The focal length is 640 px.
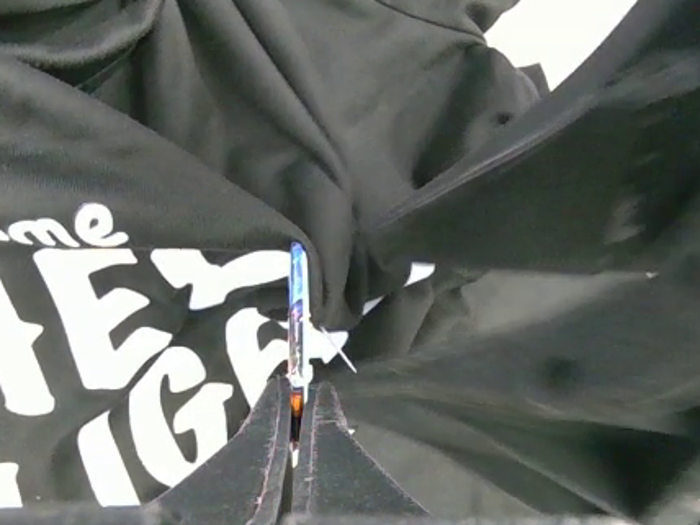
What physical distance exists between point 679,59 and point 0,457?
0.185 meters

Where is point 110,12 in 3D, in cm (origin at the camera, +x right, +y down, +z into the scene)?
(-6.8, -7.1, 18.6)

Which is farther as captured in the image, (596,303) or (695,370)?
(596,303)

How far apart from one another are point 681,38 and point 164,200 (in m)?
0.120

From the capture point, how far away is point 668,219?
14.9 cm

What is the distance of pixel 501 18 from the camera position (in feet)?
0.893

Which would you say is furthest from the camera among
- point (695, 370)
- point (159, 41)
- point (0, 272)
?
point (159, 41)

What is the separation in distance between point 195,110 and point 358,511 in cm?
15.2

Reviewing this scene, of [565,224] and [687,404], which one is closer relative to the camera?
[687,404]

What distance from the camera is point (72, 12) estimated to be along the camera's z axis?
18.1 cm

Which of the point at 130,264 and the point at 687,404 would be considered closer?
the point at 687,404

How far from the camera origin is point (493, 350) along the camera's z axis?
4.72 inches

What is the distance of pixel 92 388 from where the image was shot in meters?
0.180

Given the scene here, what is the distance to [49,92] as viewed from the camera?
160 millimetres

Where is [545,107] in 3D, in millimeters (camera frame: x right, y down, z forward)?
(43, -34, 145)

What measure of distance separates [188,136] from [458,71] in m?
0.113

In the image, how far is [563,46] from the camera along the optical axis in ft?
0.963

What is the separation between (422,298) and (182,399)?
3.75 inches

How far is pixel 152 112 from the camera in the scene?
19.0 centimetres

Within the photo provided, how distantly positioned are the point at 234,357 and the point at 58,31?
10.5 centimetres

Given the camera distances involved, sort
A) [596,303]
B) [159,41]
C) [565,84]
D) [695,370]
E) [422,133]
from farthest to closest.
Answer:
[422,133] → [159,41] → [565,84] → [596,303] → [695,370]

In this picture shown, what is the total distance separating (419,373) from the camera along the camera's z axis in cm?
13.3

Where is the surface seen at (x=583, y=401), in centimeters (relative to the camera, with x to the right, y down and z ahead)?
(3.6, 2.1, 9.7)
